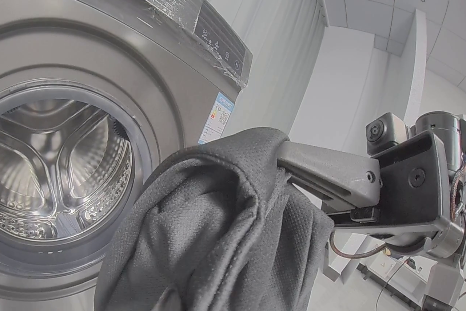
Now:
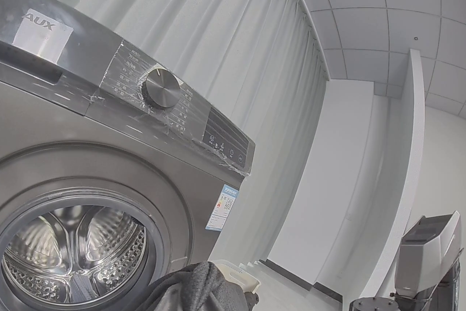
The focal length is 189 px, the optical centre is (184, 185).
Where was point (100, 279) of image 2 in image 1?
[87, 217]
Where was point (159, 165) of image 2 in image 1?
[144, 54]
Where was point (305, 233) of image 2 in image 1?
hidden
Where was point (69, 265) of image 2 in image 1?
[53, 205]
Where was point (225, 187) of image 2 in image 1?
[220, 96]
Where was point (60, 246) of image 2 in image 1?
[42, 185]
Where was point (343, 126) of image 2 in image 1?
[339, 74]
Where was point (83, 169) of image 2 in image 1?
[53, 54]
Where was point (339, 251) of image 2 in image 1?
hidden
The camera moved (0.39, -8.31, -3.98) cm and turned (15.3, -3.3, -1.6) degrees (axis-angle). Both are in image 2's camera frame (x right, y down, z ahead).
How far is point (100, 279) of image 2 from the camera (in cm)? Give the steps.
Match in image 1: (87, 217)
Lens distortion: too large to triangulate
Depth ~ 58.1 cm
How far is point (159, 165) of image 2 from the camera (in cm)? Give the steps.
Match in image 1: (144, 54)
Lens distortion: too large to triangulate
Depth ~ 30.7 cm
